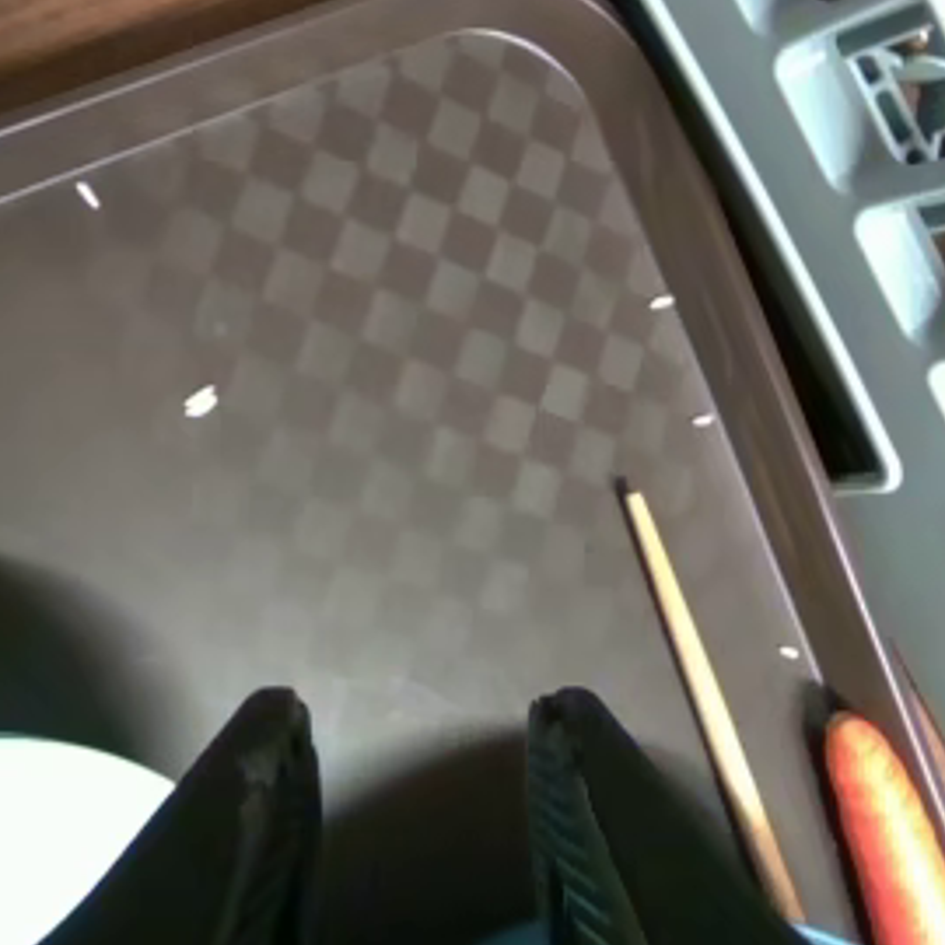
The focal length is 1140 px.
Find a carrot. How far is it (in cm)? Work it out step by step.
Location: (918, 915)
Edge pixels: (854, 868), (934, 834)
Span in the image = √((934 − 854)² + (868 − 834)²) = 87 px
Actual span ≈ 2.3 cm
Depth = focal length × actual span / span in the image = 1140 × 2.3 / 87 = 30.1 cm
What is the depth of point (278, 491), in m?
0.256
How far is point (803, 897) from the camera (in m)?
0.304
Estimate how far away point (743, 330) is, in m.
0.290
